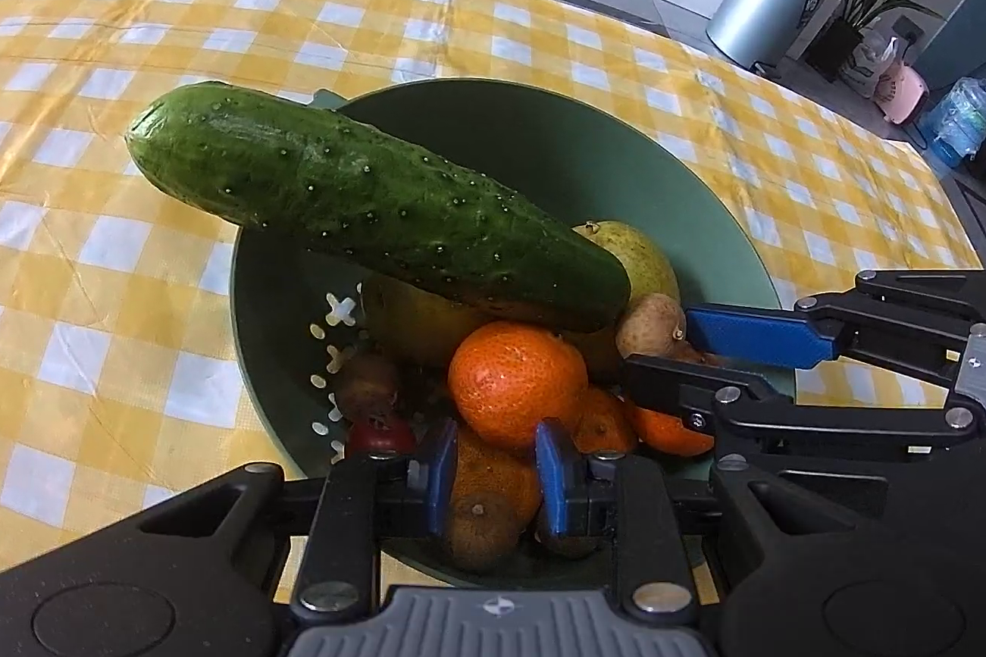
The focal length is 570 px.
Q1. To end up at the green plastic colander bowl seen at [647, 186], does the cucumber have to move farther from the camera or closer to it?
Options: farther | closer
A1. farther

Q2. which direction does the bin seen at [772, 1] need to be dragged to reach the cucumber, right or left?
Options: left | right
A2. left

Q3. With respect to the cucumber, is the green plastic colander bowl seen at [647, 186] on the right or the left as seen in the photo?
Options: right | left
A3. right

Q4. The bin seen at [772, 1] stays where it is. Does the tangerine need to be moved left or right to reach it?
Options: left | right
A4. right

